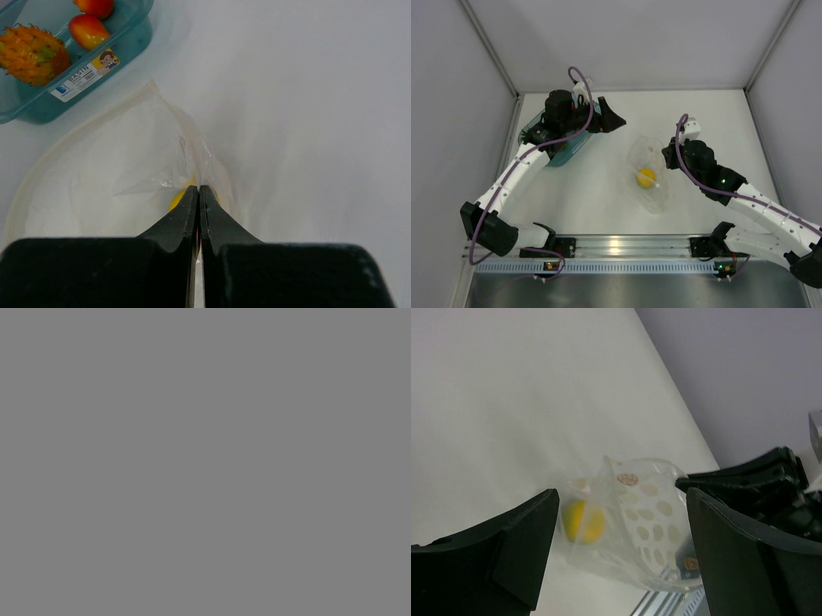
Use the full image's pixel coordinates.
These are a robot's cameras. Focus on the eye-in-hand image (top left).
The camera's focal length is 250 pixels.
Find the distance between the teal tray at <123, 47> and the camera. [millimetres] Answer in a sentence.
From the viewpoint of this photo, the teal tray at <123, 47> is 436 mm away.
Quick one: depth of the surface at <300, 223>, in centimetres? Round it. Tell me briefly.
The surface at <300, 223> sits 33 cm from the camera.
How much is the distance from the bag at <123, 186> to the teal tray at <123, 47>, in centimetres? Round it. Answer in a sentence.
Going straight from the bag at <123, 186> to the teal tray at <123, 47> covers 24 cm.
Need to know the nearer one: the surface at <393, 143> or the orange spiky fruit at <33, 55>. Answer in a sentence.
Between the orange spiky fruit at <33, 55> and the surface at <393, 143>, the nearer to the camera turns out to be the surface at <393, 143>.
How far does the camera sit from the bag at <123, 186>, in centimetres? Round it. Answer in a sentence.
Looking through the camera, the bag at <123, 186> is about 37 cm away.
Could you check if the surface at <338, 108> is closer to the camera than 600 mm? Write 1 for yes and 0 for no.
1
